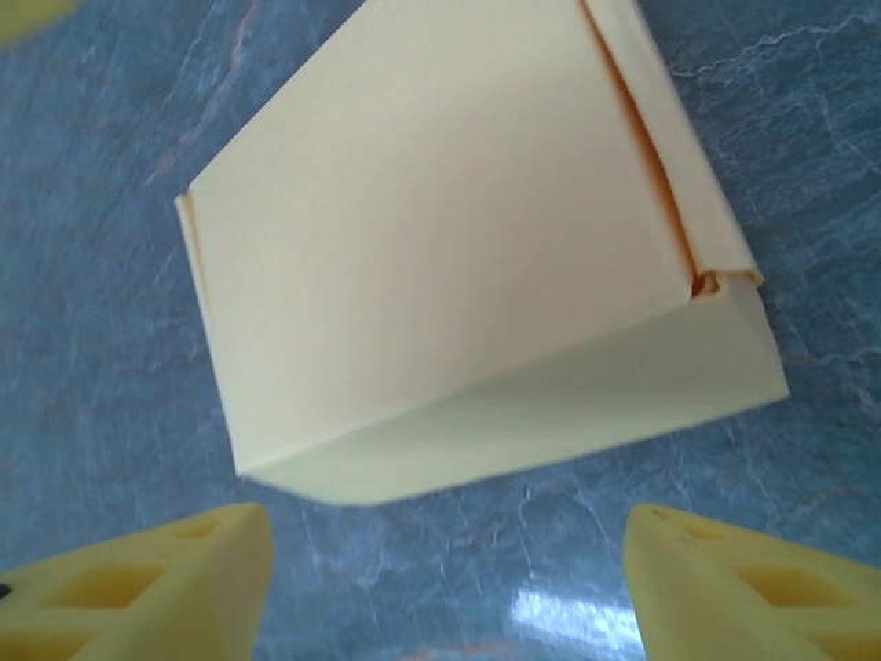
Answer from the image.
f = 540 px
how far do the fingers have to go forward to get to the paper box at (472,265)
4.0 centimeters more.
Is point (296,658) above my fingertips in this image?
No.
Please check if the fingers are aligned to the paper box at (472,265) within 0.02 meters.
No
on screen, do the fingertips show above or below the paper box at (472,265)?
In the picture, the fingertips are below the paper box at (472,265).
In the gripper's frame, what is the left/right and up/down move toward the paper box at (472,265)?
It's 0.5 centimeters to the right and 3.4 centimeters up in the gripper's frame.
